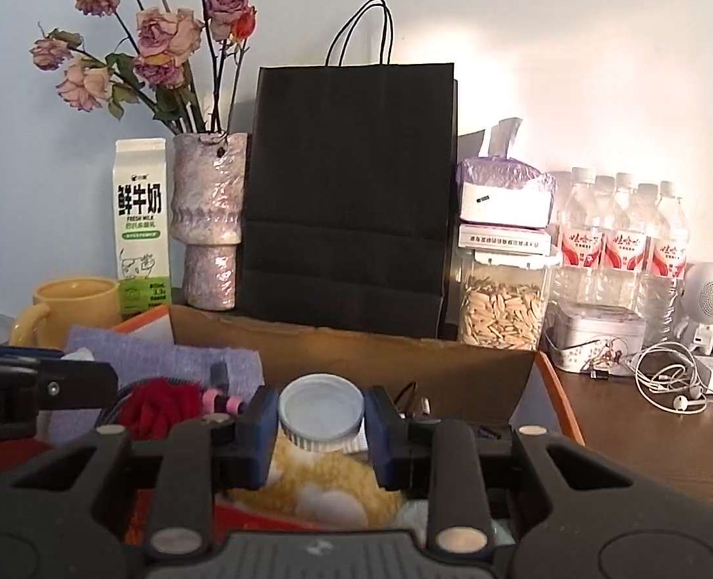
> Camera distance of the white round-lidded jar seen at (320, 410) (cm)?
13.8
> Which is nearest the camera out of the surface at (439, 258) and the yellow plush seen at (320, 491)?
yellow plush seen at (320, 491)
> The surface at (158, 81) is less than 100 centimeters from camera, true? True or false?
true
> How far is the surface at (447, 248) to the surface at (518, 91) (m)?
0.244
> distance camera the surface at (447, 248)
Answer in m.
0.534
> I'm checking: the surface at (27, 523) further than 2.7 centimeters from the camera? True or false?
true
